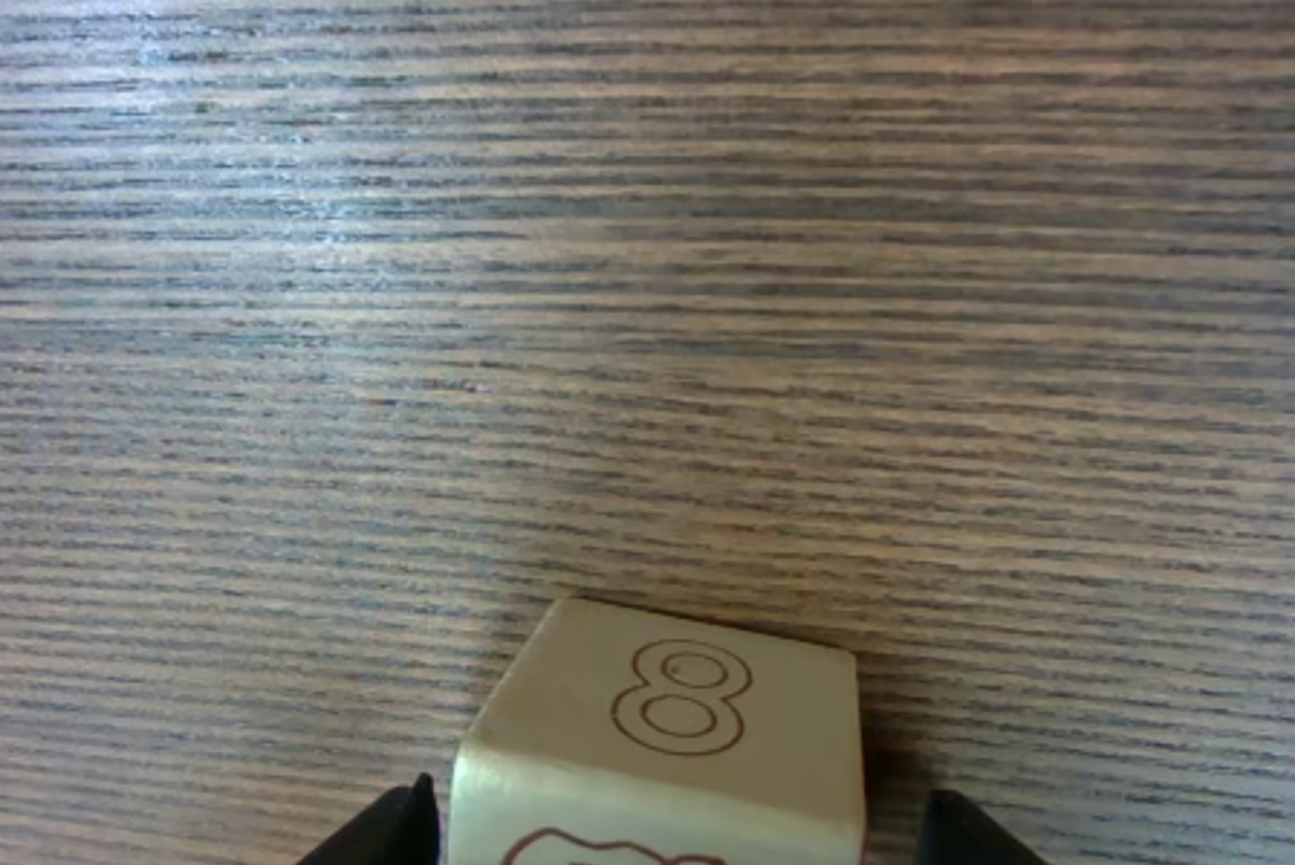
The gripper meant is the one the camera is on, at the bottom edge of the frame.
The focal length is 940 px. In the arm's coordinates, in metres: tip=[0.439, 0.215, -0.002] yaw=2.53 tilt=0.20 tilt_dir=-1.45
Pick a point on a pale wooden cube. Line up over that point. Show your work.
Pale wooden cube: pixel (657, 814)
Spot straight below the gripper: (673, 834)
Offset right in the picture ≈ 0.002 m
Offset up in the picture ≈ 0.018 m
Picture right, in the arm's axes = (cos(yaw), sin(yaw)) = (cos(2.53), sin(2.53)) = (-0.819, 0.574)
Picture up, in the arm's axes = (-sin(yaw), cos(yaw)) = (-0.574, -0.819)
Move = offset right × picture right + offset up × picture up = 0.002 × (-0.819, 0.574) + 0.018 × (-0.574, -0.819) = (-0.012, -0.014) m
New position = tip + move = (0.439, 0.215) + (-0.012, -0.014) = (0.427, 0.201) m
Length of the move = √((-0.012)² + (-0.014)²) = 0.018 m
Lined up already (within 0.02 m)? 0.018 < 0.02, so yes
